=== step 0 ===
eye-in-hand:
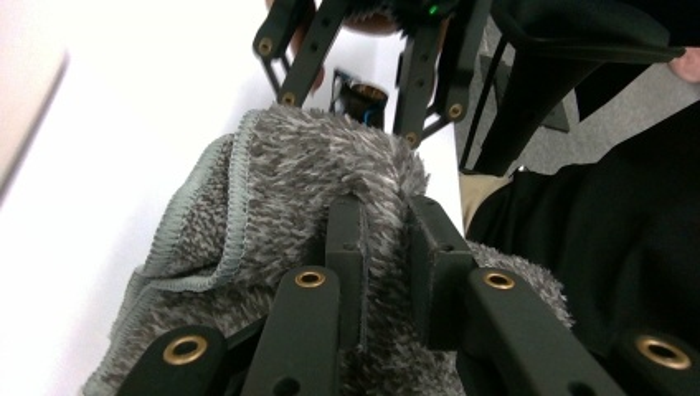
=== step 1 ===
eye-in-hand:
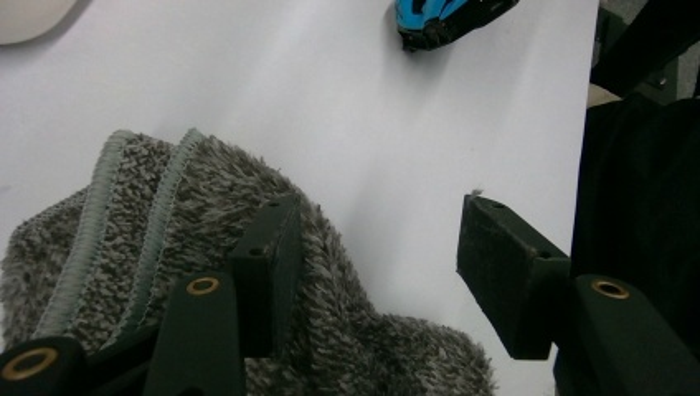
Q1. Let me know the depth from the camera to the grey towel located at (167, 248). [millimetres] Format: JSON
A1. {"result_mm": 100}

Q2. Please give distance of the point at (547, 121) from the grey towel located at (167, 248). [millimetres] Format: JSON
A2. {"result_mm": 212}

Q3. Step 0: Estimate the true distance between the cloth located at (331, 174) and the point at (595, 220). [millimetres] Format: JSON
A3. {"result_mm": 329}

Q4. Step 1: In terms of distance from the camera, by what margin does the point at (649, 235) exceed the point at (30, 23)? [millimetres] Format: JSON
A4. {"result_mm": 89}

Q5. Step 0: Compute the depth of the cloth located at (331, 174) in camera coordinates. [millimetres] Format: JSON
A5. {"result_mm": 97}

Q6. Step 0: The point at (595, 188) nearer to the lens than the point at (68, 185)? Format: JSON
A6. {"result": false}

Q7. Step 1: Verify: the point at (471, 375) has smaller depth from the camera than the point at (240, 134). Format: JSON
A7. {"result": true}

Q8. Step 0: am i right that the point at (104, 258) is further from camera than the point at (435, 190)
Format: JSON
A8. {"result": false}

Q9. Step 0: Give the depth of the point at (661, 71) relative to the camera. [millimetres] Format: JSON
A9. {"result_mm": 1743}

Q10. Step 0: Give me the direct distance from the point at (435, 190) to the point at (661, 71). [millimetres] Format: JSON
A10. {"result_mm": 2164}

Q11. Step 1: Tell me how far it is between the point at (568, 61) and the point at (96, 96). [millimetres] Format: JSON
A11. {"result_mm": 272}

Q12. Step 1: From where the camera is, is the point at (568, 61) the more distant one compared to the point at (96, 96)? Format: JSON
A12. {"result": true}

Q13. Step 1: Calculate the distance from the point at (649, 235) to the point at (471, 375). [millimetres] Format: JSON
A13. {"result_mm": 222}

